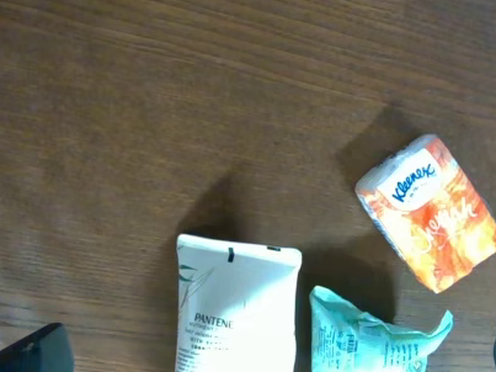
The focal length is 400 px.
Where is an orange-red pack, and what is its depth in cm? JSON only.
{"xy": [425, 206], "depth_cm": 21.6}
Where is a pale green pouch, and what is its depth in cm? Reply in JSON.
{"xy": [369, 354], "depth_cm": 20.4}
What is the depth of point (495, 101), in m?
0.241
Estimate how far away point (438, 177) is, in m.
0.215
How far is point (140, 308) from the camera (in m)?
0.233
